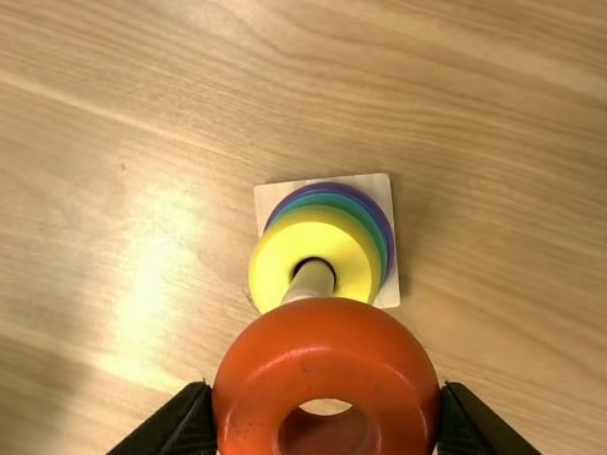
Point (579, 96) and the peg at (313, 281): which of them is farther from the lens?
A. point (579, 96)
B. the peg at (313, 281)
A
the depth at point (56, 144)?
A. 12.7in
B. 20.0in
A
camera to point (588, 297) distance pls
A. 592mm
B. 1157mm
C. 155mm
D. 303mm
D
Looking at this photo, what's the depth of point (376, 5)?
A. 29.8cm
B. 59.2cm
A
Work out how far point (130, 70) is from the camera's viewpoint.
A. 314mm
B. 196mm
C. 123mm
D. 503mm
A
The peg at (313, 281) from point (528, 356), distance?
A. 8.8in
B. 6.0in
A
